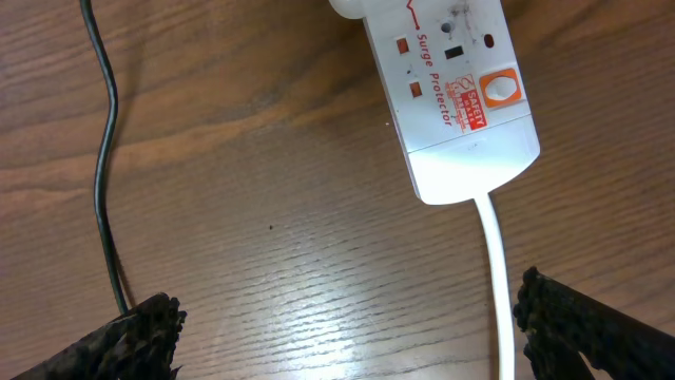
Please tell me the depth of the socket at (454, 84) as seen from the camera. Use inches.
~6.5 in.
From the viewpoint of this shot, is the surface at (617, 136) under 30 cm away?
Yep.
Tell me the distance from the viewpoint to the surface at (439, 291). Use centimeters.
~20.3 cm.
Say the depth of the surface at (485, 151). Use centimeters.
~16.8 cm.
